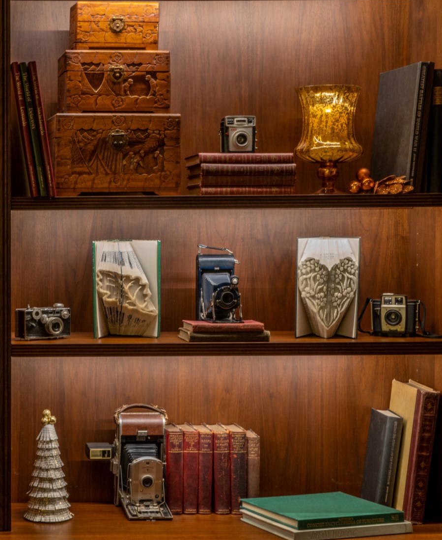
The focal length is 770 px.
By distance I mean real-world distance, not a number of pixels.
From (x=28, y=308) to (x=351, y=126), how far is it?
3.51 ft

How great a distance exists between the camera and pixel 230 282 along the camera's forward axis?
2.20 m

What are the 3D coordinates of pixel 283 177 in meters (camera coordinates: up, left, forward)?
(0.26, -0.18, 2.15)

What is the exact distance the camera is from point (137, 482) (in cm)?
216

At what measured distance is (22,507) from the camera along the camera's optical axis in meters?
2.28

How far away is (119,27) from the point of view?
219 centimetres

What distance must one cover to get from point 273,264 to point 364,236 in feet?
1.00

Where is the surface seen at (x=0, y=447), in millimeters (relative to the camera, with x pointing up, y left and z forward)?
(-463, 574, 2011)

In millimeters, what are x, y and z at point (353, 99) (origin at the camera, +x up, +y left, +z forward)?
(502, -392, 2261)

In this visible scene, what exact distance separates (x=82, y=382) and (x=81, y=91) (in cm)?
88

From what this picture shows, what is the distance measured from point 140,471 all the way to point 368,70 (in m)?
1.41

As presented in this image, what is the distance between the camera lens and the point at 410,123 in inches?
83.8

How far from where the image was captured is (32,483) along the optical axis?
85.0 inches

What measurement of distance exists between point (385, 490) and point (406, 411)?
233mm

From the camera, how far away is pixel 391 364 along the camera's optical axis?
2459mm

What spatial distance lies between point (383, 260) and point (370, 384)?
1.30ft

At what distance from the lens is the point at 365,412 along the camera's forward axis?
96.4 inches

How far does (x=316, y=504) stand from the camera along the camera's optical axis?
6.95 feet
